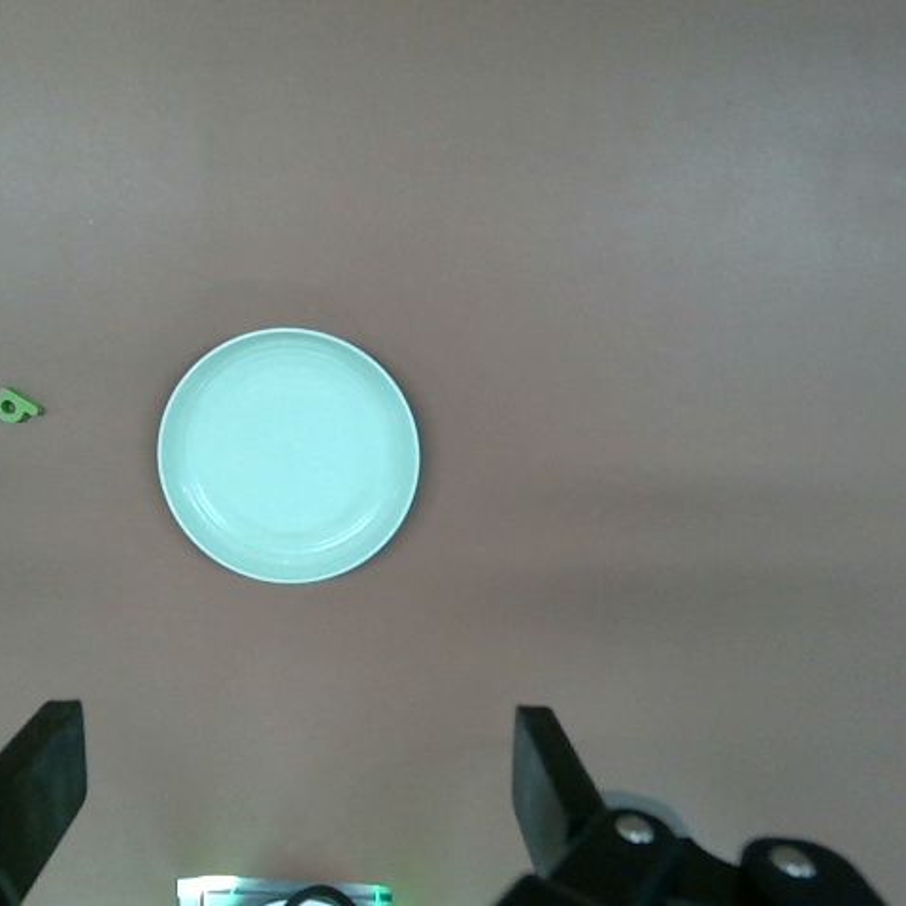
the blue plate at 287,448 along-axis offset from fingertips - 41 cm.
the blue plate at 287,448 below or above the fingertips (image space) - Above.
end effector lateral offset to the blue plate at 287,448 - 4 cm to the left.
